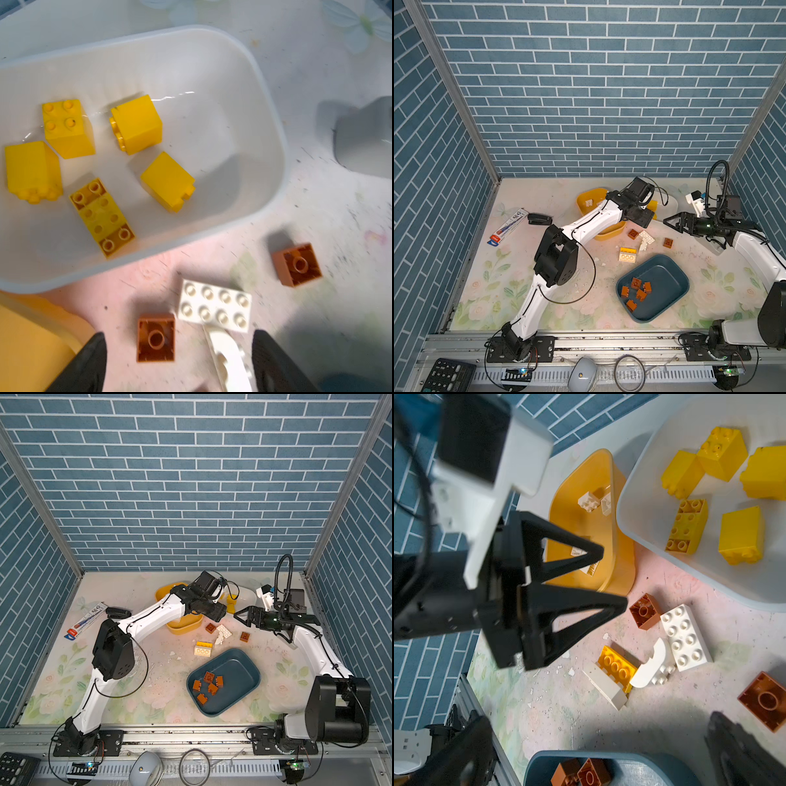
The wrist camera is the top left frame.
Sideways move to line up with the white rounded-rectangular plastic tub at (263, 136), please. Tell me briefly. That's 0.077 metres right.
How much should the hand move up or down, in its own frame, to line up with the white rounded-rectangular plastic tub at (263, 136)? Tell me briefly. 0.056 metres up in the wrist view.
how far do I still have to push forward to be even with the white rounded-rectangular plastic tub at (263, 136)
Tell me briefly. Approx. 0.138 metres.
